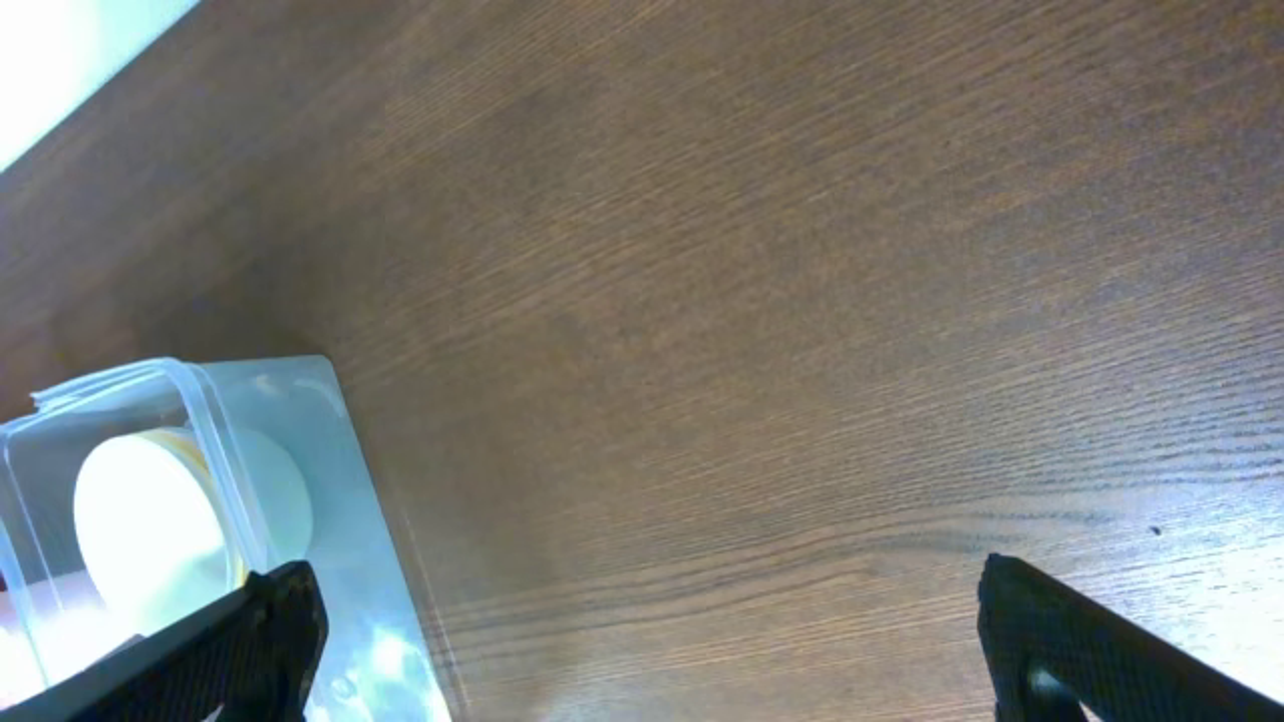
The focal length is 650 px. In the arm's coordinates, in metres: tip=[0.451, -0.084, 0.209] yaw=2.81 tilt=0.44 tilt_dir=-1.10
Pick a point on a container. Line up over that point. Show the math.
Container: pixel (237, 402)
Where the gripper would land: (789, 378)
Gap right in the image ≈ -0.255 m
Gap up in the image ≈ -0.016 m
Image right, in the arm's axes = (cos(yaw), sin(yaw)) = (cos(2.81), sin(2.81)) = (-0.946, 0.326)
Image up, in the arm's axes = (-sin(yaw), cos(yaw)) = (-0.326, -0.946)
Move = gap right × image right + gap up × image up = -0.255 × (-0.946, 0.326) + (-0.016) × (-0.326, -0.946) = (0.246, -0.068) m
Goal = tip + move = (0.451, -0.084) + (0.246, -0.068) = (0.697, -0.152) m
Length of the move = √(0.246² + (-0.068)²) = 0.255 m
Lined up to begin with (within 0.02 m)? 0.255 ≥ 0.02, so no
